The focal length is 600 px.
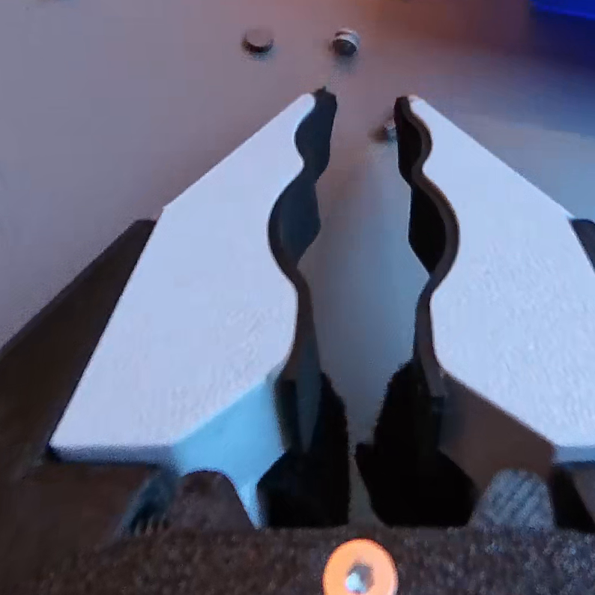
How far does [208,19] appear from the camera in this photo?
0.563 ft

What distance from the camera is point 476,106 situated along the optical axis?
16.5 cm

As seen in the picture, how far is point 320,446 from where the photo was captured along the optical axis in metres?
0.15

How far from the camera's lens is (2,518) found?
68 mm

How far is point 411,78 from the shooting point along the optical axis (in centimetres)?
16.7

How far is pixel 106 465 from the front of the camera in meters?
0.07

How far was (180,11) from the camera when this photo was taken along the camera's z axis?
17.2 cm

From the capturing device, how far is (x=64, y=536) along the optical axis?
0.07 meters

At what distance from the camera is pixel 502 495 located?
0.06 metres
